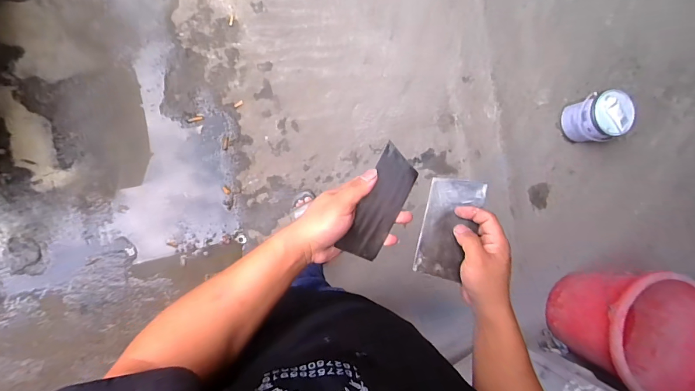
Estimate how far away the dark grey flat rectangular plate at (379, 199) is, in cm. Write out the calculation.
Edges: (403, 155), (352, 254)
Physical size ~ 13.4 cm
Size in the image = sqrt((403 - 352)**2 + (254 - 155)**2) = 111 px
Focal length ~ 370 px
Depth = focal length * physical size / size in the image = 370 * 13.4 / 111 = 44.7 cm
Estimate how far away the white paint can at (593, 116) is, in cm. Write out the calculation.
Edges: (561, 130), (634, 105)
Physical size ~ 26.5 cm
Size in the image = sqrt((634 - 561)**2 + (130 - 105)**2) = 77 px
Depth = focal length * physical size / size in the image = 370 * 26.5 / 77 = 127.3 cm
